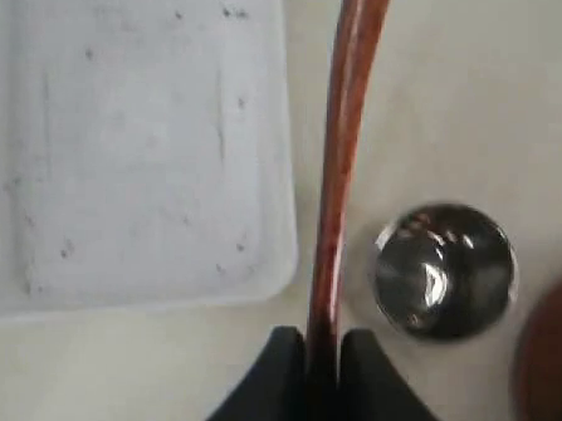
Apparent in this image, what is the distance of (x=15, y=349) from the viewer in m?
0.325

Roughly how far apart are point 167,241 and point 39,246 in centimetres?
6.5

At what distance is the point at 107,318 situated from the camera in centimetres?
32.9

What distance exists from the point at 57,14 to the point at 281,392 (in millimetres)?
304

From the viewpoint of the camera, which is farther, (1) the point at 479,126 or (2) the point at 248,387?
(1) the point at 479,126

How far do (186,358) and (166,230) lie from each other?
0.069 metres

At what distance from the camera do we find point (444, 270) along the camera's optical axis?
312 mm

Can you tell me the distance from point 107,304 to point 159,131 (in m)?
0.096

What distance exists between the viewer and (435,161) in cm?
35.4

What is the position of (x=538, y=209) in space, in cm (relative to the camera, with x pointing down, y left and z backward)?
(-0.1, -15.0, -35.7)

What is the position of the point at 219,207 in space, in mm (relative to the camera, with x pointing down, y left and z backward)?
(-1, 33, -338)

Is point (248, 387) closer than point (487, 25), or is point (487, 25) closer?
point (248, 387)

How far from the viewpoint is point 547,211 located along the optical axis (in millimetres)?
357

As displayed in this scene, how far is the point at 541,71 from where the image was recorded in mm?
368

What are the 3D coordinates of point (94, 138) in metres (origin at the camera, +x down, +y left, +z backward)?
(-0.038, 0.099, -0.336)

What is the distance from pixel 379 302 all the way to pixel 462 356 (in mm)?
71

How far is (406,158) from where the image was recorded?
35.3cm

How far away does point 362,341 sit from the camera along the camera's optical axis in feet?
0.379

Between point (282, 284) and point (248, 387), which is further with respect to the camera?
point (282, 284)

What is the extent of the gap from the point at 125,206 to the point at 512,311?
223mm

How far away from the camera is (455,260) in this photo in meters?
0.309
